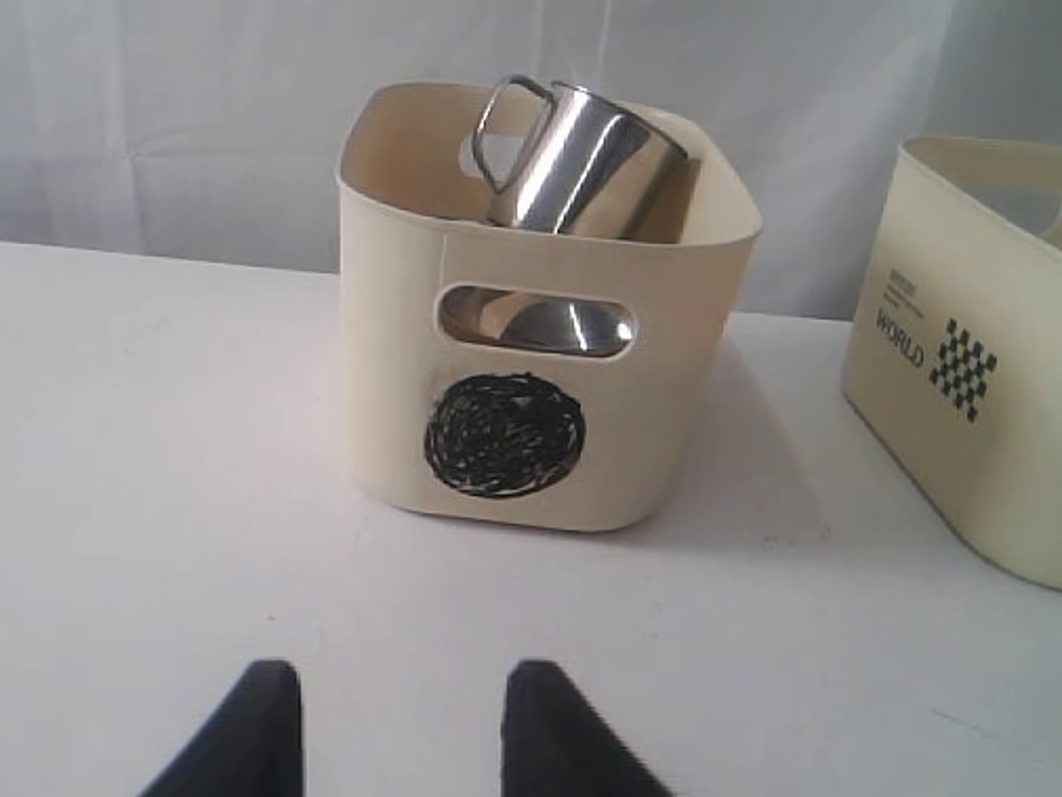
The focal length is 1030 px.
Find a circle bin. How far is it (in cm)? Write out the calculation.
Position in the image: (474, 430)
Endpoints: (342, 287), (720, 331)
Apparent size = sqrt((720 - 342)^2 + (331 - 287)^2) = 381 px
Real size: about 15.5 cm
Distance = focal length * real size / apparent size = 1030 * 15.5 / 381 = 41.9 cm
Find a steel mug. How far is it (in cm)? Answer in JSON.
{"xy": [591, 167], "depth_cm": 52.7}
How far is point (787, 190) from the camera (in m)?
0.73
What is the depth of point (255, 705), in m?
0.10
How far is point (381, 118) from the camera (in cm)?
54.8
